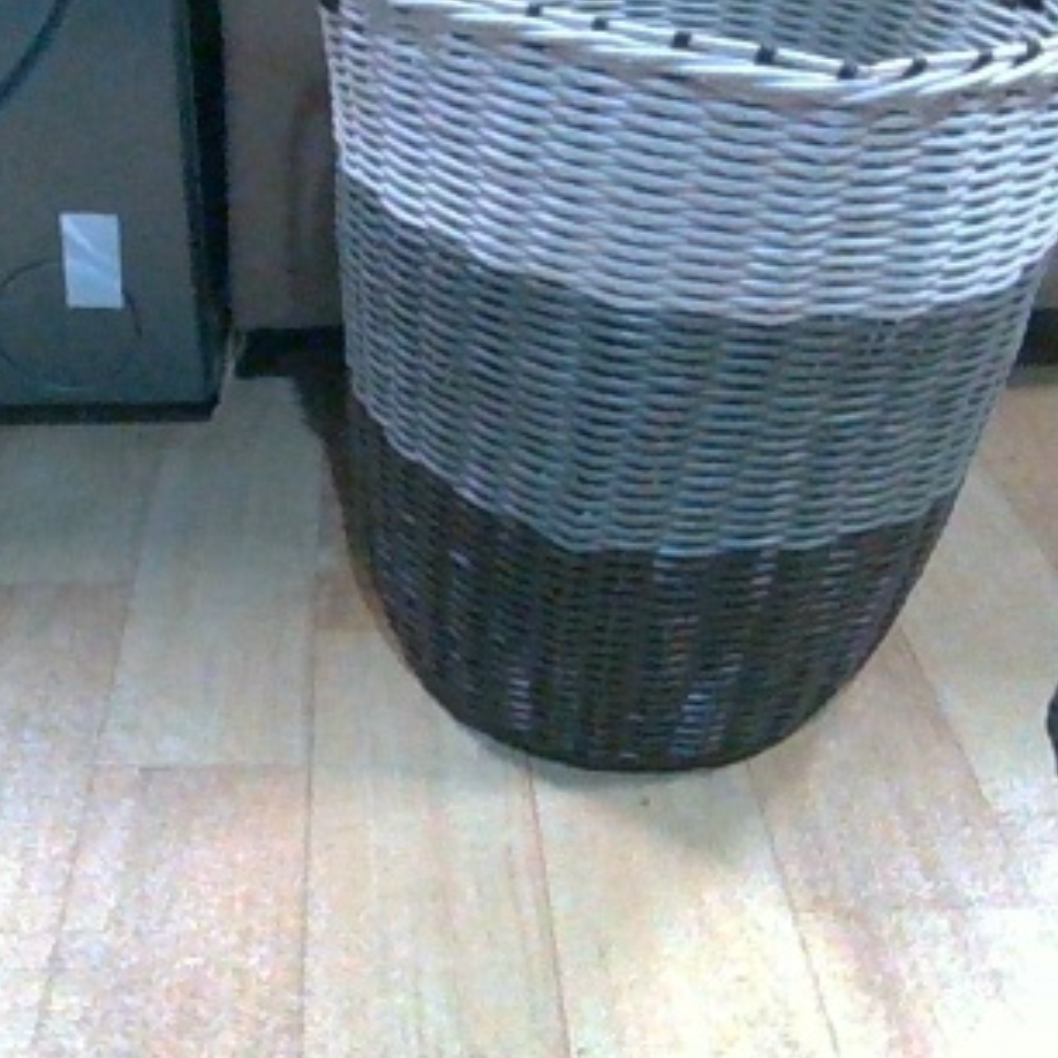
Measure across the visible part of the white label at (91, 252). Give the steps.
True size ≈ 7.3 cm
Endpoints: (89, 214), (95, 311)
Size in pixels = √((95 − 89)² + (311 − 214)²) = 97 px
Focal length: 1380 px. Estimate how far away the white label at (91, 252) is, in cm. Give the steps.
Distance from the camera = focal length × true size ÷ size in pixels = 1380 × 7.3 ÷ 97 = 103.9 cm
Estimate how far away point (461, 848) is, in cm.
73.0
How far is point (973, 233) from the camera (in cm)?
59.8
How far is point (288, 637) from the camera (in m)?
0.870
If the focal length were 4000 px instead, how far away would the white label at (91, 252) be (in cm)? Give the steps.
Distance from the camera = focal length × true size ÷ size in pixels = 4000 × 7.3 ÷ 97 = 301.0 cm
